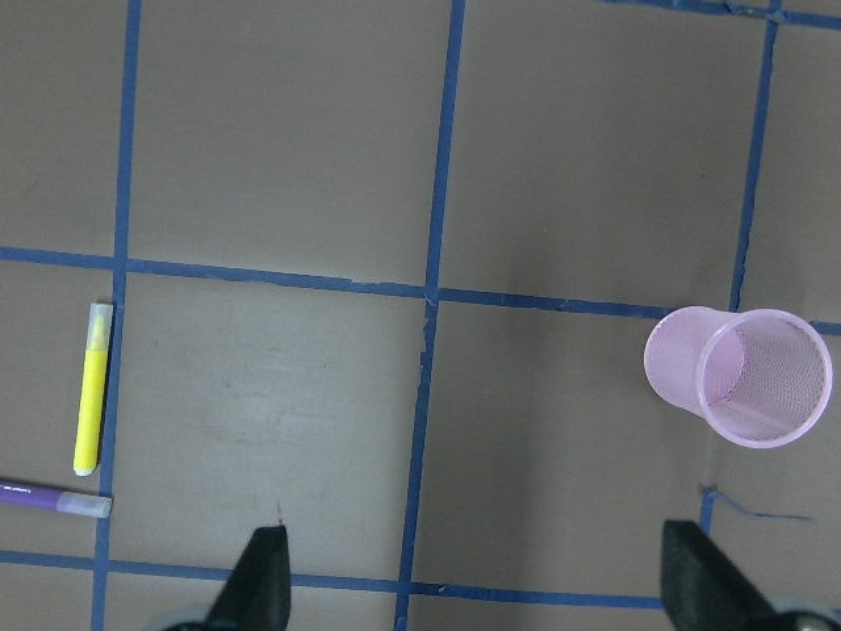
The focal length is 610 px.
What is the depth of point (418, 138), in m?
0.465
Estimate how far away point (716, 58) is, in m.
0.470
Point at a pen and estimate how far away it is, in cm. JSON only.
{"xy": [86, 456], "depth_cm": 46.5}
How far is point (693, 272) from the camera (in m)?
0.481
